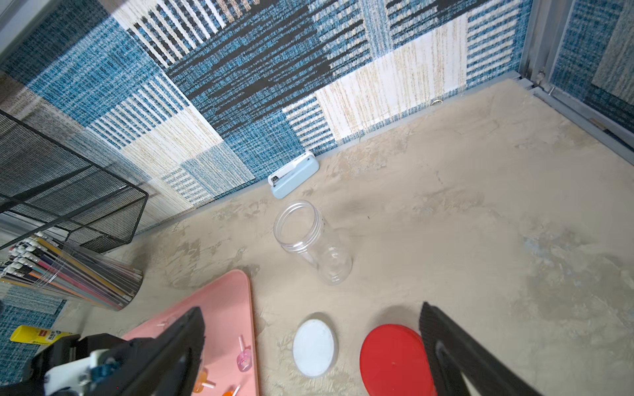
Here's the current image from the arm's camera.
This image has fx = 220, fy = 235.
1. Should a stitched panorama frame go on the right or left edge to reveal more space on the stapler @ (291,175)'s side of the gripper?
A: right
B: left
B
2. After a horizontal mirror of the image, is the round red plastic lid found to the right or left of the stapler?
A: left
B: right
A
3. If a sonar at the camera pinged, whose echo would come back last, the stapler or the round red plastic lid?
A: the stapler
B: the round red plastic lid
A
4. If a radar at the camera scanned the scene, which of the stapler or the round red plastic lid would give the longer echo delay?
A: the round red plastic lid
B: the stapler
B
